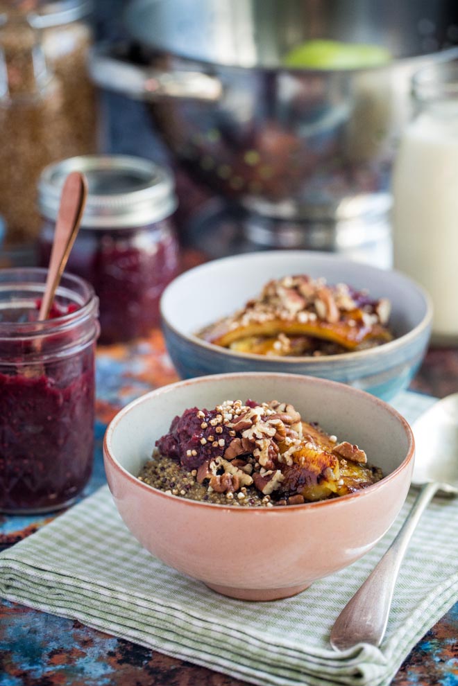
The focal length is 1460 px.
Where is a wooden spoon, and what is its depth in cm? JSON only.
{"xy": [64, 234], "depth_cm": 74.3}
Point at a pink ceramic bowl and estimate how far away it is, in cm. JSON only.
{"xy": [268, 531], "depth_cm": 60.5}
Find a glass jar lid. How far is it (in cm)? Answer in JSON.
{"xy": [112, 190], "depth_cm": 93.5}
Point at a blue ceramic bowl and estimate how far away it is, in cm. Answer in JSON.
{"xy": [250, 279], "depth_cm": 85.4}
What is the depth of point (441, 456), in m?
0.738
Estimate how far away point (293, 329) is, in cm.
77.9
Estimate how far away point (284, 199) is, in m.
0.979
